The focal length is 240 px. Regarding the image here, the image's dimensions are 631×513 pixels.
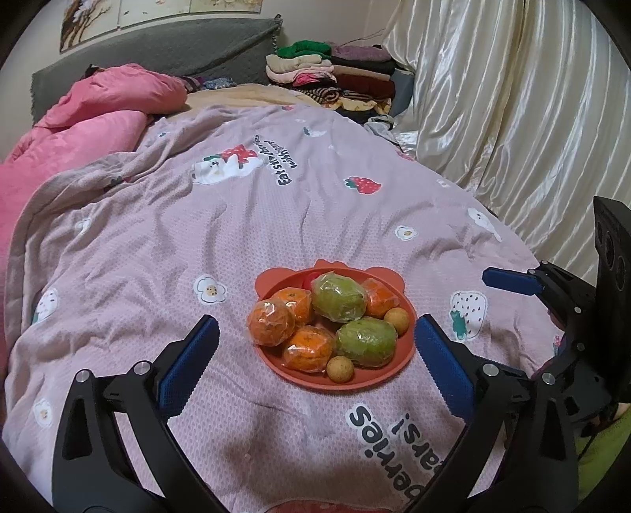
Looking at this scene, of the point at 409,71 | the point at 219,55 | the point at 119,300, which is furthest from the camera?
the point at 409,71

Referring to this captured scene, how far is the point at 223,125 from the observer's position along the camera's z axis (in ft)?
1.910

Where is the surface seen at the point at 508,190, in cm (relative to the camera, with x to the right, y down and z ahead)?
(119.1, -38.0, 110.3)

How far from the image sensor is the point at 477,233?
351mm

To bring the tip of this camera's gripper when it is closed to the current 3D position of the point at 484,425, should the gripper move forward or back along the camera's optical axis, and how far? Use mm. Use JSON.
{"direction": "back", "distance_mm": 90}

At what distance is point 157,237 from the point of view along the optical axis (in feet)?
0.796

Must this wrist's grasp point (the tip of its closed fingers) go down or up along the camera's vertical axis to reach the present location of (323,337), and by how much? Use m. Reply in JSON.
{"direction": "down", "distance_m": 0.035}

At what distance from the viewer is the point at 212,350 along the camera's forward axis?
0.332 ft

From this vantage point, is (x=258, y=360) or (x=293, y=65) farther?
(x=293, y=65)

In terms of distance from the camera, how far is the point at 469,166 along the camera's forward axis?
3.931 ft

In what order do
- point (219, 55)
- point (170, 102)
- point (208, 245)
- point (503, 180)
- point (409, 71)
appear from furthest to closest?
point (409, 71) > point (219, 55) > point (503, 180) > point (170, 102) > point (208, 245)

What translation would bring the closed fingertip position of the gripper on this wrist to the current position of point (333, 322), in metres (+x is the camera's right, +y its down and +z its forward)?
(0.017, 0.031, 0.089)

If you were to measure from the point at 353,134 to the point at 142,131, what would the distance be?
2.142 feet

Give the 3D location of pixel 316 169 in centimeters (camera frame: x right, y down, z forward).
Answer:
(0.2, -15.4, 43.5)

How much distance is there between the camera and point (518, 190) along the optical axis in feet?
3.382

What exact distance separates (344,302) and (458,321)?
0.487ft

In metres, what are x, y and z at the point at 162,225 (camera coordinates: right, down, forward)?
(-0.195, -0.035, 0.265)

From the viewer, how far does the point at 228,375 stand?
0.569ft

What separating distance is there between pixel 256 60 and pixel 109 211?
1.837 m

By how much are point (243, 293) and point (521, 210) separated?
1.529m

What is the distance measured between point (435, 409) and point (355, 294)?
0.139 meters

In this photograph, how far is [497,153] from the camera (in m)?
1.069

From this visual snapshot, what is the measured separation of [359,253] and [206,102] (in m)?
1.076

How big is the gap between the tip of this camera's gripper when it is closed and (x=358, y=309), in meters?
0.081

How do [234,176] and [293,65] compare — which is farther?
[293,65]

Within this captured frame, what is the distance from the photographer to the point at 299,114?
0.729 metres

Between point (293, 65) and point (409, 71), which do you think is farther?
point (409, 71)
